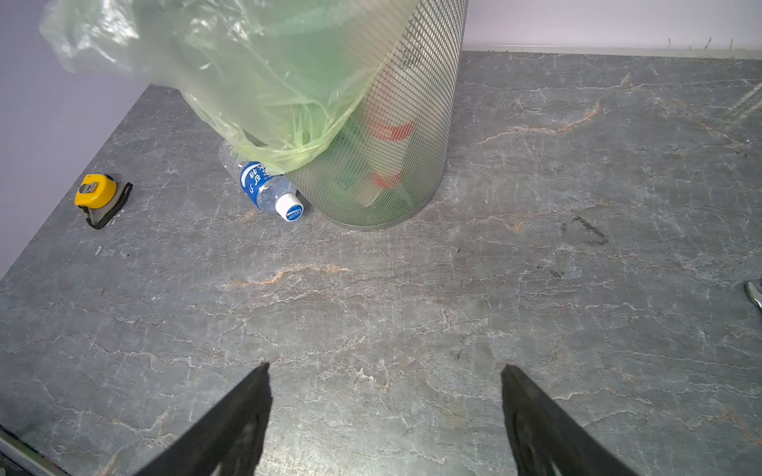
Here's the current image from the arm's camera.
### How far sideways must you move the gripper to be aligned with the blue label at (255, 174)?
From here, 17.8 cm left.

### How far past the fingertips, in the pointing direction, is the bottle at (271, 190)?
Something like 28.1 cm.

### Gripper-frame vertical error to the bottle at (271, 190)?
The gripper should go 2.7 cm down.

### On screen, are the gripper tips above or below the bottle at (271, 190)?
In the picture, the gripper tips are below the bottle at (271, 190).

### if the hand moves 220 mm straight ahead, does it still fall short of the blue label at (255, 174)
Yes

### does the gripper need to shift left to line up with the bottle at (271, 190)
Yes

